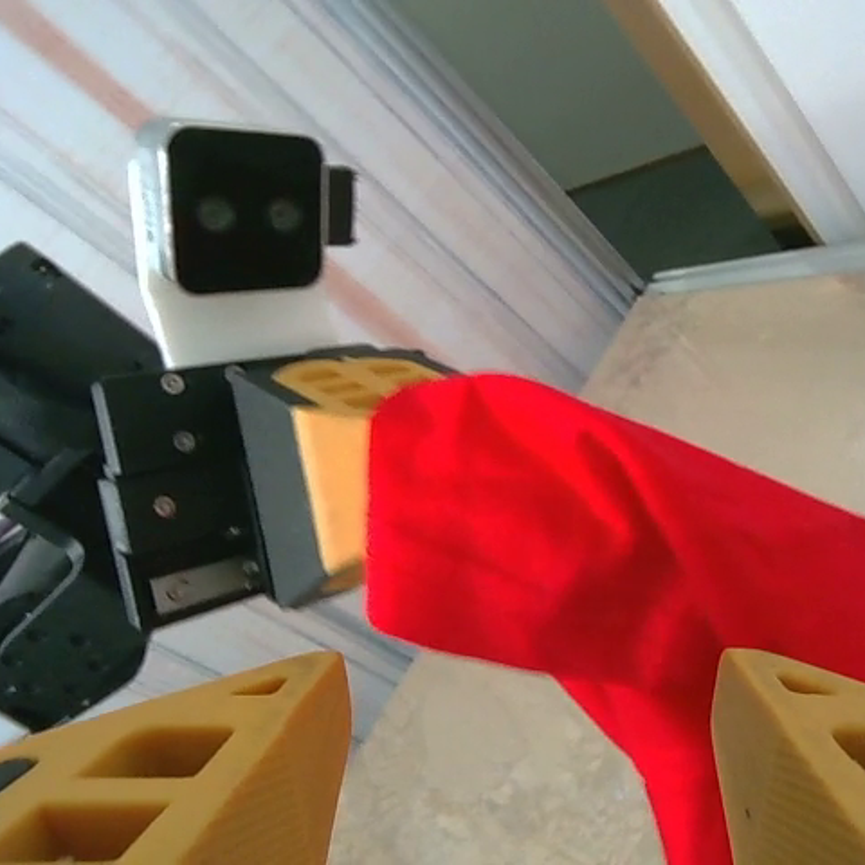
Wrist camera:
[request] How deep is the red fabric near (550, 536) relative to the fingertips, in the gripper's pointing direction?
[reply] 3.9 centimeters
